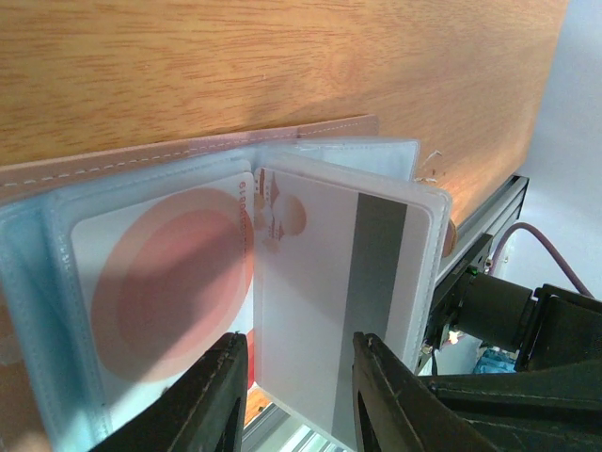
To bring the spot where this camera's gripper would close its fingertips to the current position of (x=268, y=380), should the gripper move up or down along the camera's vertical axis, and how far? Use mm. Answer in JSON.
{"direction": "down", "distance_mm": 25}

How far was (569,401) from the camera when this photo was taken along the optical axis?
0.308 feet

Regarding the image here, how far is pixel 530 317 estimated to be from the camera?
0.31 metres

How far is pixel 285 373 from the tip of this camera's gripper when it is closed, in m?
0.04

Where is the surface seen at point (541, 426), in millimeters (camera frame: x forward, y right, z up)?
(93, 62, -52)

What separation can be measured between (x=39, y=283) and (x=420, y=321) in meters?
0.09

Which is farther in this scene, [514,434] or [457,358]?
[457,358]

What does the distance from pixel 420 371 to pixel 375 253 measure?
0.29 metres

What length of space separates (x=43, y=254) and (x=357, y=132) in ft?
0.41

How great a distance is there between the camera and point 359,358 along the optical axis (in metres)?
0.08

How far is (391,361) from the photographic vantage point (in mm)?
74

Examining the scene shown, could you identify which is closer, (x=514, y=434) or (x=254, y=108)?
(x=514, y=434)

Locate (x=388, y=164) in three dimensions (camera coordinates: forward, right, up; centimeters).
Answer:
(13.8, 3.4, 2.2)

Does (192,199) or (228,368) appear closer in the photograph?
(228,368)

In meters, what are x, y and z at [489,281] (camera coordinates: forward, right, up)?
(0.348, 0.182, -0.055)

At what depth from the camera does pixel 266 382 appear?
0.450ft

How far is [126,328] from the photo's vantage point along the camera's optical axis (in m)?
0.09

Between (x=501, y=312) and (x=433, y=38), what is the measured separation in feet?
0.81

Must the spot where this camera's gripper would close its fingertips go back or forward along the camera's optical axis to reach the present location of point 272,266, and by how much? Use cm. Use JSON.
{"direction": "forward", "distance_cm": 2.0}

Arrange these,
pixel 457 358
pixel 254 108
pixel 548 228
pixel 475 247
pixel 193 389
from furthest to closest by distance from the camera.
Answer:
pixel 548 228 > pixel 457 358 > pixel 475 247 > pixel 254 108 > pixel 193 389

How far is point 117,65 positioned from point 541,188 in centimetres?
63.2

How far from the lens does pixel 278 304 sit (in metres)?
0.12

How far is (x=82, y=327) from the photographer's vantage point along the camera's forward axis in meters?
0.08

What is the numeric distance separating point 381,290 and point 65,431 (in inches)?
3.34

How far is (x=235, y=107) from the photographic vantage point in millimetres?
108

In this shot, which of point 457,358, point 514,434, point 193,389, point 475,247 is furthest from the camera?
point 457,358

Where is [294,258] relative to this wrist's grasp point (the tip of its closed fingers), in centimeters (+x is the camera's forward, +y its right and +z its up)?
(1.2, -0.2, 2.4)
